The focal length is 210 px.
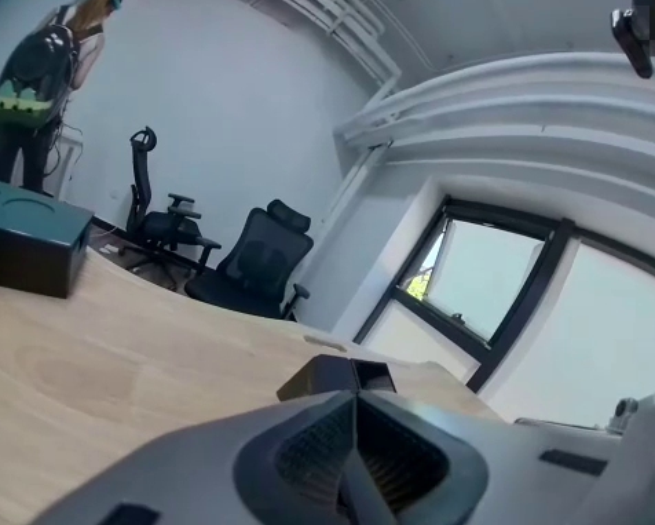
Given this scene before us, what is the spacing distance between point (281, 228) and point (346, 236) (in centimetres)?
63.4

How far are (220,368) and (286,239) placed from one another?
1.290 metres

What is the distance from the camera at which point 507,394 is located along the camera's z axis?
66.8 centimetres

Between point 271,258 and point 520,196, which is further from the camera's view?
point 271,258

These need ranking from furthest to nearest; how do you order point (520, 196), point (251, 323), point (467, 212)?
point (467, 212), point (520, 196), point (251, 323)

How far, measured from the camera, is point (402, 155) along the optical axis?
1.729 m

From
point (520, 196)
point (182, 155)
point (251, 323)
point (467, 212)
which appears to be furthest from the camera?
point (182, 155)

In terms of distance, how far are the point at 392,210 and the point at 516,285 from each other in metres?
0.995

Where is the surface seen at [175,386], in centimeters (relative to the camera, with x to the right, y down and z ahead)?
(-15.6, 11.7, 16.4)

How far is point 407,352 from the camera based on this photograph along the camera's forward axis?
1.217m

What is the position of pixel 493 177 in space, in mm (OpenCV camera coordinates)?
(903, -512, 927)

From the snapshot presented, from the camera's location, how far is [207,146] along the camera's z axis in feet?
5.291

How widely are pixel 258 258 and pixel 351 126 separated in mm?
1420

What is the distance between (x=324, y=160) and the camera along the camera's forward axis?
2.046 m

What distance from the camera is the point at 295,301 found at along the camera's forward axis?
1123 mm

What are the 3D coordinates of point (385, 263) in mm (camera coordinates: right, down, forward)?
(409, 5, 1423)

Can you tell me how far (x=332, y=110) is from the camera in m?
1.909

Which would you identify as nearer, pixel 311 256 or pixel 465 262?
pixel 465 262

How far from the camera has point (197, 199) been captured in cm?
171.6

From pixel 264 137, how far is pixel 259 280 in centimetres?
133.9

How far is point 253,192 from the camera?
1896 mm

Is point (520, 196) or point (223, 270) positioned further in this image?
point (223, 270)

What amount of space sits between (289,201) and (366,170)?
2.600 feet
